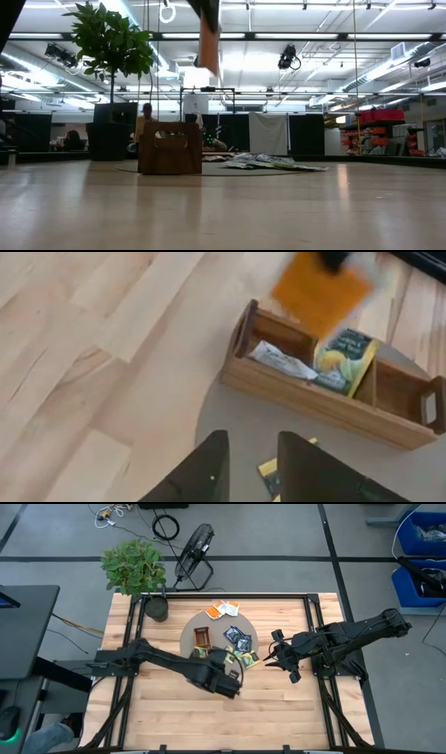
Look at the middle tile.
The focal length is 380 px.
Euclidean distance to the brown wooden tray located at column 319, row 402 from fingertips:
0.311 m
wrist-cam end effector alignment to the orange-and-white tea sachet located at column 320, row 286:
0.056 m to the right; 0.026 m up
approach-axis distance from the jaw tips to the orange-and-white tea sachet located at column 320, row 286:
0.169 m
